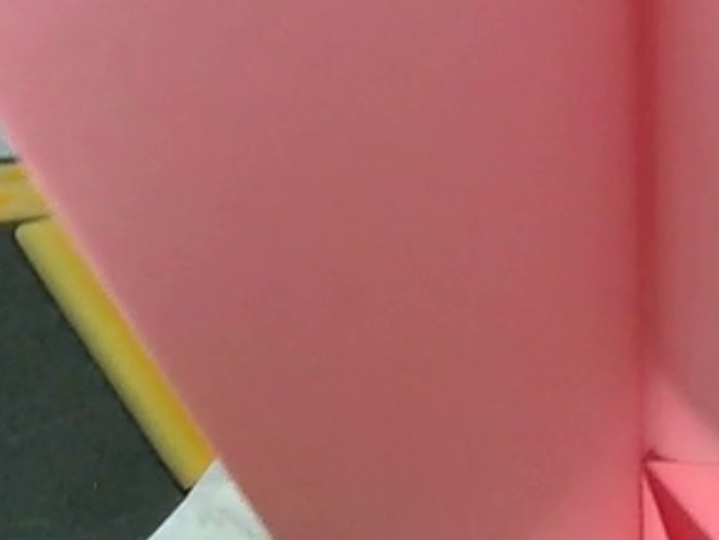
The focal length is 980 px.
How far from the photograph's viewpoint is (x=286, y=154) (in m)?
0.09

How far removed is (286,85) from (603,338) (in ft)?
0.14

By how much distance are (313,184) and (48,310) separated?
40 millimetres

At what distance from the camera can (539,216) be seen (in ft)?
0.31

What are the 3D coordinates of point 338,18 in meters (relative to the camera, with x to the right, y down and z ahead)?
(-0.002, -0.021, 0.082)

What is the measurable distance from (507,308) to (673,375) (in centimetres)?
2.1

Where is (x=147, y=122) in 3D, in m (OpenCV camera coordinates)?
(-0.017, -0.012, 0.082)

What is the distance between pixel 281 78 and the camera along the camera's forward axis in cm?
8.3

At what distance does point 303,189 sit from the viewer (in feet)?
0.28

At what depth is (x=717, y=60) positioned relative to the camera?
86 millimetres

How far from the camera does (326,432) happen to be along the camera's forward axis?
95 millimetres

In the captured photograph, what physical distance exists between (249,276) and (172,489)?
41 mm

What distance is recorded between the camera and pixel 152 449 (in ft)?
0.38

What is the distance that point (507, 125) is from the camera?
89 millimetres

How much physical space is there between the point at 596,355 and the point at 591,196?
0.059 feet

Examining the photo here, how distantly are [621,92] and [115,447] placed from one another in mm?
69

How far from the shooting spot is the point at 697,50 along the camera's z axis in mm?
87

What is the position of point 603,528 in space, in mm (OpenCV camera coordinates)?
(28, 30, 110)
